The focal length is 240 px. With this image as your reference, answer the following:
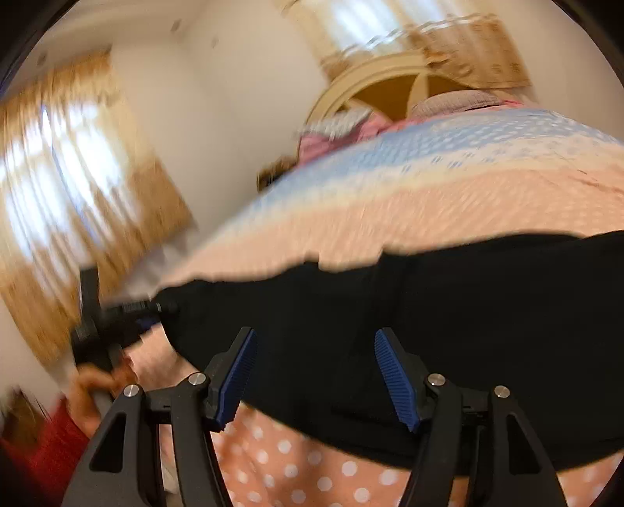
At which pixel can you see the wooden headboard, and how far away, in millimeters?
[374, 85], 1287 millimeters

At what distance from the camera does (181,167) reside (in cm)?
147.1

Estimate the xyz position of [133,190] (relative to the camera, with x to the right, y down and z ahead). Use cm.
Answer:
(-116.8, -50.9, 117.6)

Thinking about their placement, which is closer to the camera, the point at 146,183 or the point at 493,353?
the point at 493,353

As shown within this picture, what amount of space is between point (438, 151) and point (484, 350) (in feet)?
1.744

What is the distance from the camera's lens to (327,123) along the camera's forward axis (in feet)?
4.201

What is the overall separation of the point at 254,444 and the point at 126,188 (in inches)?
65.25

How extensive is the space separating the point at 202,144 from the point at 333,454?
2064 mm

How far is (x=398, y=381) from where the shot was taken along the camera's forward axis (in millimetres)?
78

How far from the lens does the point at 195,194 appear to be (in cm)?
157.4

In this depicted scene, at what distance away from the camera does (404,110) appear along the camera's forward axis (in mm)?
1327

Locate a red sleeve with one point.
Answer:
[47, 441]

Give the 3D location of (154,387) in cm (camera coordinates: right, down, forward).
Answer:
(-22.2, 16.5, 24.9)

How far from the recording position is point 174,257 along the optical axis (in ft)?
4.712

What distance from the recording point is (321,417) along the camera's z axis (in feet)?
0.442

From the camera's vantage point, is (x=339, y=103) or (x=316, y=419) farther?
(x=339, y=103)

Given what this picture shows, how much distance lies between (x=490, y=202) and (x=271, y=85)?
2.030 meters

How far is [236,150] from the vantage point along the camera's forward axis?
186.3 centimetres

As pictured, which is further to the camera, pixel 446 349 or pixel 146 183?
pixel 146 183
